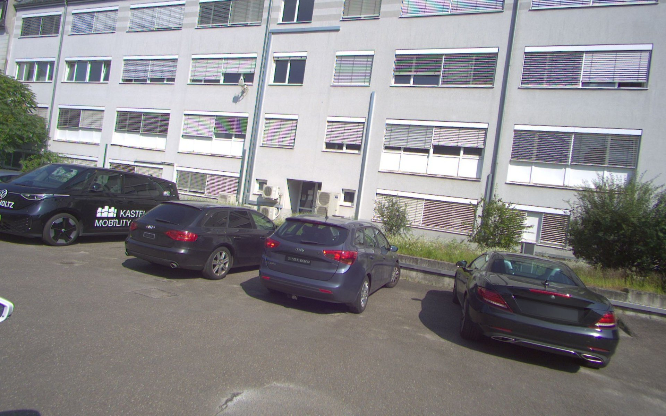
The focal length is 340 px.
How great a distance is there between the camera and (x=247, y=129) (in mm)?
17749

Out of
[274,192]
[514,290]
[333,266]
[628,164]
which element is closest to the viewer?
[514,290]

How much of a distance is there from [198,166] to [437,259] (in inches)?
563

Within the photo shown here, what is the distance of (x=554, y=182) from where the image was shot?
13.4 m

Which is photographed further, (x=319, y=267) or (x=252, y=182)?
(x=252, y=182)

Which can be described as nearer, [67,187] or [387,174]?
[67,187]

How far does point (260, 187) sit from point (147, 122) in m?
11.5

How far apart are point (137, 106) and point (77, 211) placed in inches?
595

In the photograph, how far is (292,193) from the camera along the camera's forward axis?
58.1 feet

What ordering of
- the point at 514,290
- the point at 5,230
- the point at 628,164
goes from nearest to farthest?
the point at 514,290 → the point at 5,230 → the point at 628,164

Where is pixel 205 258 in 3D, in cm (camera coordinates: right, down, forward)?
(-236, 71, 623)

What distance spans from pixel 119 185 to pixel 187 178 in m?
10.3

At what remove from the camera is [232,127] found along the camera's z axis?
1922 centimetres

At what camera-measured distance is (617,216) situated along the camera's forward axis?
8854 mm

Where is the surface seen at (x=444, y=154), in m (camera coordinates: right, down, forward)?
(5.78, -3.16, 17.98)

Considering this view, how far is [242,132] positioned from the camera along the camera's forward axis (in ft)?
58.8

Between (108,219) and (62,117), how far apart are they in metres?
19.9

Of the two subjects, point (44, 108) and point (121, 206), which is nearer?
point (121, 206)

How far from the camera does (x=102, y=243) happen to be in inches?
347

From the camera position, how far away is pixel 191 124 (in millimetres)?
19086

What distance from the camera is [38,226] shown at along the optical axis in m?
7.25

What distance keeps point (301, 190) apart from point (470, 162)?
8.64m

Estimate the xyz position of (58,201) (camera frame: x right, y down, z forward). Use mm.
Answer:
(-6082, -327, 7546)
